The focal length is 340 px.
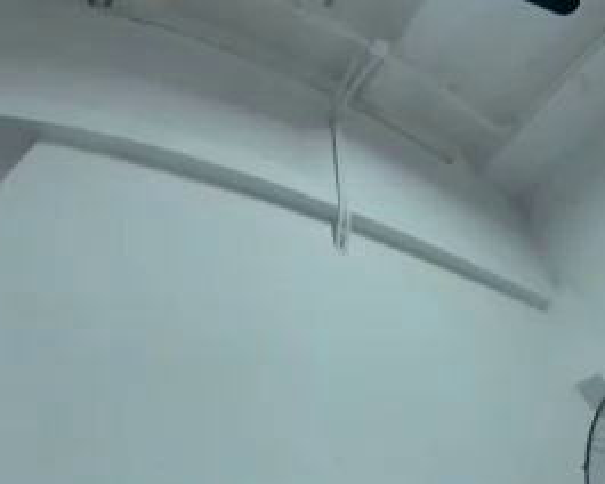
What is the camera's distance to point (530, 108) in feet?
6.199

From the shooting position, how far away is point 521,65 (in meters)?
1.843

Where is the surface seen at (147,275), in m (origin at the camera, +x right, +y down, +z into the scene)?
(-0.375, 0.064, 0.859)

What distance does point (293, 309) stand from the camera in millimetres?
932

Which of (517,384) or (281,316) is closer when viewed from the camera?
(281,316)

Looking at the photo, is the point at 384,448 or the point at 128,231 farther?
the point at 128,231

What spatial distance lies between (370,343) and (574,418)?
1026mm

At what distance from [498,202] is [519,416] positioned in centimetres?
154.5

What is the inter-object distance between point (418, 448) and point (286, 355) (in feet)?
1.371

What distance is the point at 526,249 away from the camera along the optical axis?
5.832 feet

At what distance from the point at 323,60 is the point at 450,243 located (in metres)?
1.338

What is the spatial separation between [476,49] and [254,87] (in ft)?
4.052

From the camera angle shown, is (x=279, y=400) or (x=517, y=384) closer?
(x=279, y=400)

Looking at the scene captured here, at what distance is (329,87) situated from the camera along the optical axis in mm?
2021

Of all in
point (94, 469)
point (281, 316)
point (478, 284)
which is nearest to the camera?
point (94, 469)

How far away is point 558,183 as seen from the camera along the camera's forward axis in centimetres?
194.9

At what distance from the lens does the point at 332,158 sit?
1533 millimetres

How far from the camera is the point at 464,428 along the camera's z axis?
81.4cm

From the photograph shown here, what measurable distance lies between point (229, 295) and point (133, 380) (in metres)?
0.311

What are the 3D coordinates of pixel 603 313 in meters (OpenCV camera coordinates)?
(1.508, 0.266, 1.307)

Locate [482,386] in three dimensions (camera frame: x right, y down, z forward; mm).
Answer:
(590, 463, 964)

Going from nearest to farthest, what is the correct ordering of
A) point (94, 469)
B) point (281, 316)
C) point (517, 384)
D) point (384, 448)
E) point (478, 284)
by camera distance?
point (94, 469)
point (384, 448)
point (281, 316)
point (517, 384)
point (478, 284)

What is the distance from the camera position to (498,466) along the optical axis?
2.430ft
